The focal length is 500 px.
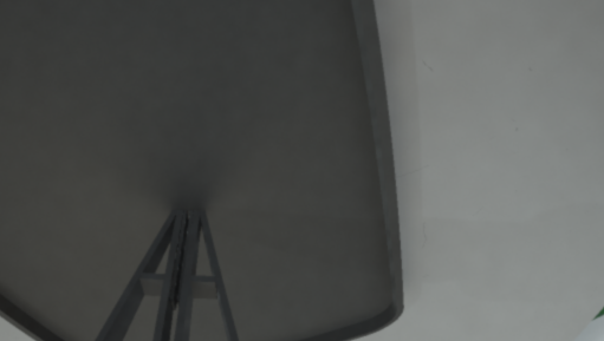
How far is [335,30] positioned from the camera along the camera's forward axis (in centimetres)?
12.2

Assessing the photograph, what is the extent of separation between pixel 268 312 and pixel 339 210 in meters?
0.074

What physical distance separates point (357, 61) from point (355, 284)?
12.2 cm

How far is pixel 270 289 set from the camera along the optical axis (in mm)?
208

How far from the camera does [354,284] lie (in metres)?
0.222

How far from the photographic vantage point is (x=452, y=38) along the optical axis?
0.136 metres

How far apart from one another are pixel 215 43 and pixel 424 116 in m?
0.074

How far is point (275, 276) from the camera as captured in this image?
201 millimetres

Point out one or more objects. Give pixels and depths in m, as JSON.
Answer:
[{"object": "tray", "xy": [129, 103], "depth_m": 0.123}]

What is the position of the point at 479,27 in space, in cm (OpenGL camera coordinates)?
(5.2, 4.1, -13.5)

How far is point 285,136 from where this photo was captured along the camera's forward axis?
0.474ft

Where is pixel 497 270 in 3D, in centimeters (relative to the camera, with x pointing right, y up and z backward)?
(10.9, -5.6, -26.1)

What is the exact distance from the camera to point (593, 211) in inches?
9.65

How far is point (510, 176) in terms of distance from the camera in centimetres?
19.5
